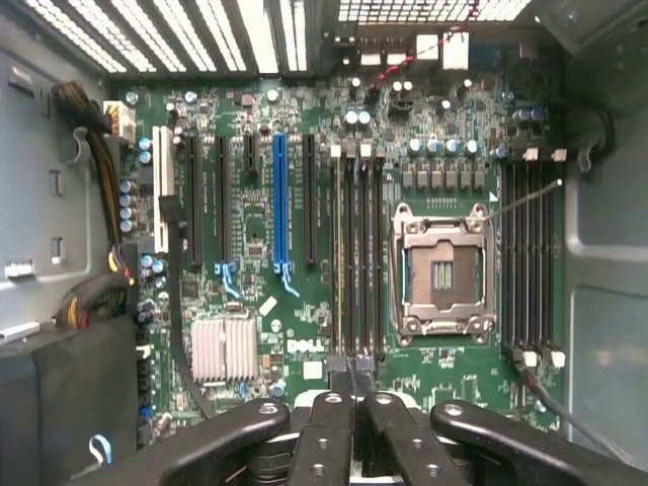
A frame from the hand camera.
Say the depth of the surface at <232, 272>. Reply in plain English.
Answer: Close to 28.6cm.
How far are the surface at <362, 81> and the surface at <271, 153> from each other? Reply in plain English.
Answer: My estimate is 8.3cm.
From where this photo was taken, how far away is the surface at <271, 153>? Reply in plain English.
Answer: The surface at <271, 153> sits about 28.5cm away.
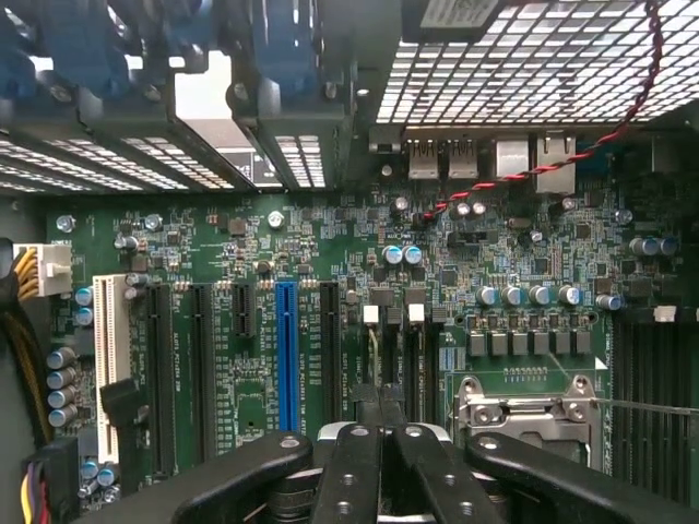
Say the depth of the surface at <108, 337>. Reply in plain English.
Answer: Close to 19.1cm.
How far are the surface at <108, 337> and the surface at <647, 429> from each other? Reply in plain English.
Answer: My estimate is 26.1cm.
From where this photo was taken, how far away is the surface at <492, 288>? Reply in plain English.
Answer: The surface at <492, 288> sits about 20.2cm away.
